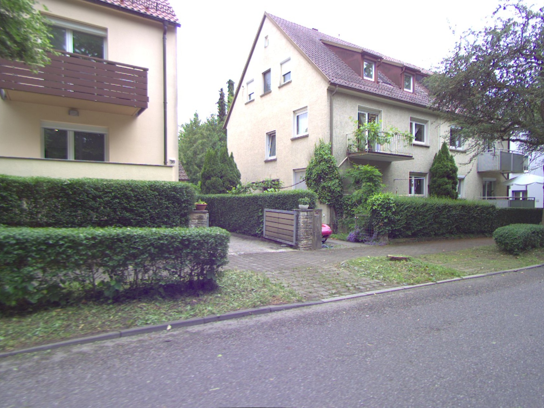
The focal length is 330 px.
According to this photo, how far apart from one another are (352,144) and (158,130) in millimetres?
9078

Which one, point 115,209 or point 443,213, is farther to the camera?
point 443,213

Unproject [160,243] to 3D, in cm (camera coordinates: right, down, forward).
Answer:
(-155, 53, 460)

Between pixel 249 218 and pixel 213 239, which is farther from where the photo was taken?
pixel 249 218

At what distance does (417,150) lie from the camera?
757 inches

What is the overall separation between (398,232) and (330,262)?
6628 mm

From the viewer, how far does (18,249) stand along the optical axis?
3734 millimetres

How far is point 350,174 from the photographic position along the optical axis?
49.3 ft

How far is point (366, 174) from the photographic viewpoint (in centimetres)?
1423

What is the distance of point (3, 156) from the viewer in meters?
7.08

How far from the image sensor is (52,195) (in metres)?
6.74

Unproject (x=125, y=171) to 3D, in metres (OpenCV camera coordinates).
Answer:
(-3.78, -0.81, 8.50)

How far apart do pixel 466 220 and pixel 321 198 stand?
24.0 feet

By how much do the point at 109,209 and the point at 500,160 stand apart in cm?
2378

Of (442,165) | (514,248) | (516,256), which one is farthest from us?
(442,165)

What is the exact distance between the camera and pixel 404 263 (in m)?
7.59

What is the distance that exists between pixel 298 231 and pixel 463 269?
4493 millimetres

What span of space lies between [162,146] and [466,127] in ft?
34.5

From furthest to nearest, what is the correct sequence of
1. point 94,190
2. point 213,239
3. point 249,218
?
1. point 249,218
2. point 94,190
3. point 213,239

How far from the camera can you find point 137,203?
7.63 meters

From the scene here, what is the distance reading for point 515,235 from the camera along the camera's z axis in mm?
10885

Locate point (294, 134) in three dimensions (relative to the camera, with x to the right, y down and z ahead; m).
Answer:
(1.17, -3.47, 17.36)

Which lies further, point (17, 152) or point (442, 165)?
point (442, 165)
